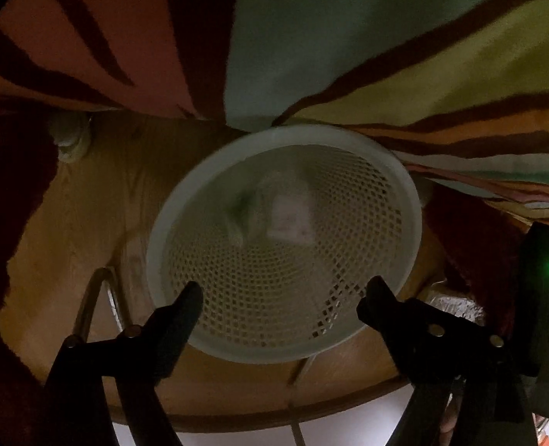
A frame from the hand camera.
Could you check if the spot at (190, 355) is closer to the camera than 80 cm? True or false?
true
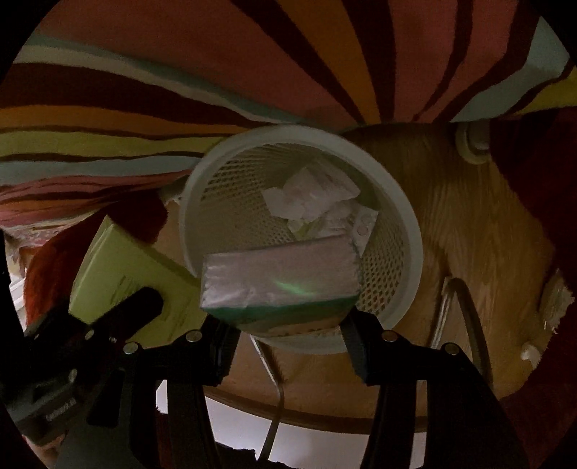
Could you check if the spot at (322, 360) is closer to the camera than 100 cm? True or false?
true
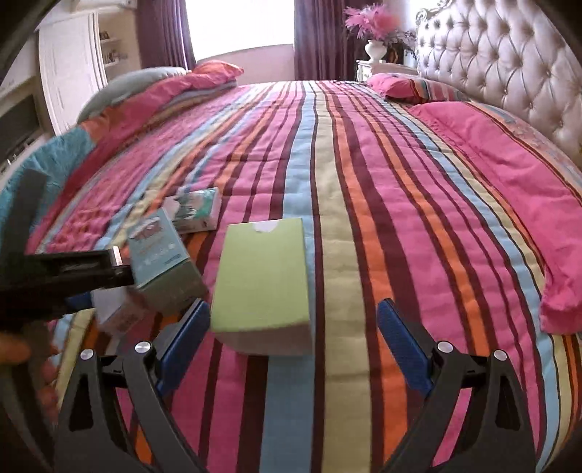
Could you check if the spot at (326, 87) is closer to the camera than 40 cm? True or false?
false
